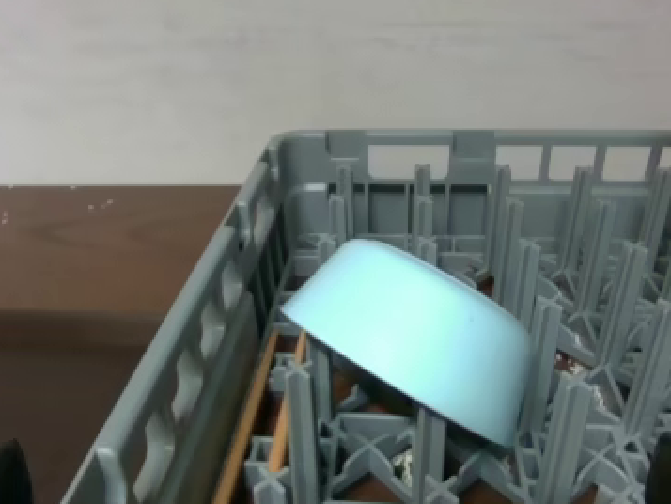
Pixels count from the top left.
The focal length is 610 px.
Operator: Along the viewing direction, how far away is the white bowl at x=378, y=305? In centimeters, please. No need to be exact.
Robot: It's roughly 24 cm from the lens.
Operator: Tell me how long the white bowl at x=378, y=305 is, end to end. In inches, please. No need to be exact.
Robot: Best guess, 4 in.
